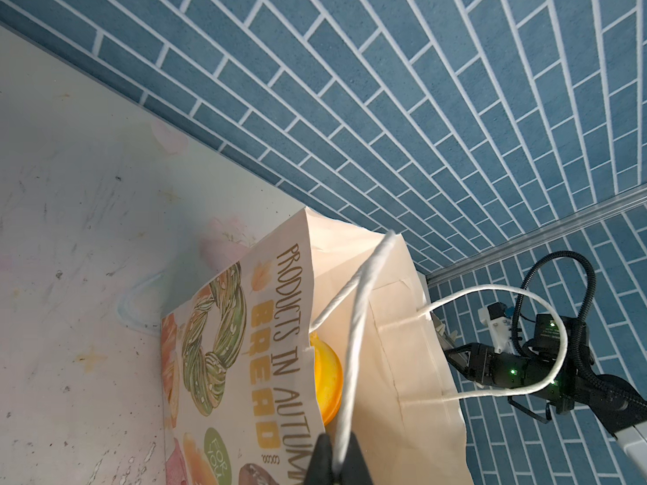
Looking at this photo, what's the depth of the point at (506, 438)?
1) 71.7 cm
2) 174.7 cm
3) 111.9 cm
1)
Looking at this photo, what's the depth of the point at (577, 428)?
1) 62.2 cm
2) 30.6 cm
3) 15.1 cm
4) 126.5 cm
1)
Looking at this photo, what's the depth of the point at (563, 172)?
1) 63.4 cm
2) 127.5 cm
1)
